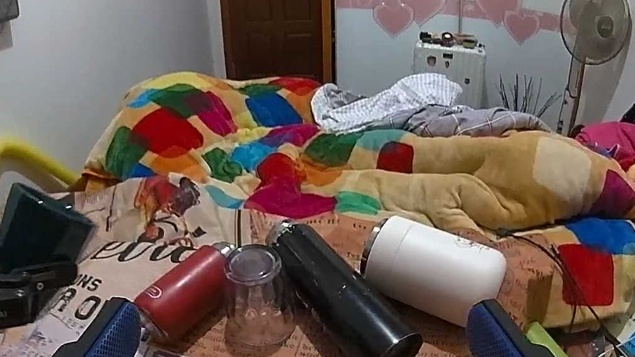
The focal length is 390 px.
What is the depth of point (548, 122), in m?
1.91
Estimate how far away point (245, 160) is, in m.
0.93
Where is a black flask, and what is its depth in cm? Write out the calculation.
Location: (343, 301)
Endpoints: (319, 319), (361, 277)
Apparent size = √((361 - 319)² + (319 - 277)²) = 59 px
Actual size ≈ 5.5 cm
Depth = focal length × actual size / apparent size = 390 × 5.5 / 59 = 36.4 cm
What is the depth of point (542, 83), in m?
1.84
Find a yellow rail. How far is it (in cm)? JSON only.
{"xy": [10, 150], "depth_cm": 115.4}
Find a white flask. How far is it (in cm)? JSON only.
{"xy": [434, 270], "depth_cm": 34.1}
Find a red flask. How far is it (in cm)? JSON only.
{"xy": [185, 289], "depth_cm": 36.4}
